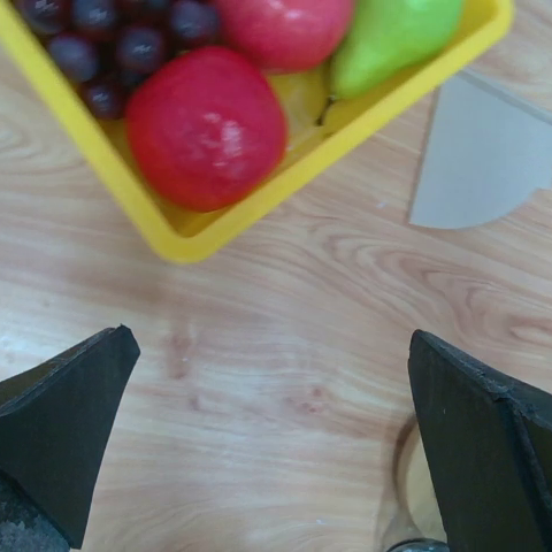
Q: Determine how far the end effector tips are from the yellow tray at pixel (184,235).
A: Roughly 4.3 in.
